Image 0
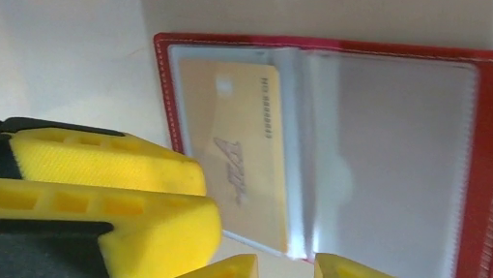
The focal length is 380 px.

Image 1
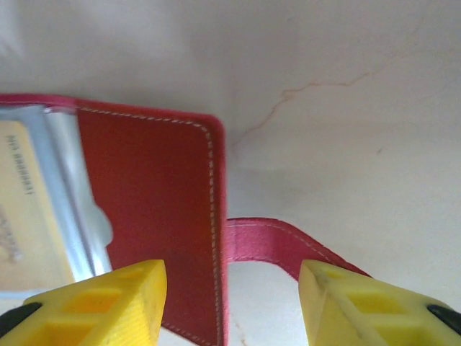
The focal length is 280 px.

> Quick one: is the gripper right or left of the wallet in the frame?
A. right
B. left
A
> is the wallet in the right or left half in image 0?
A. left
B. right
B
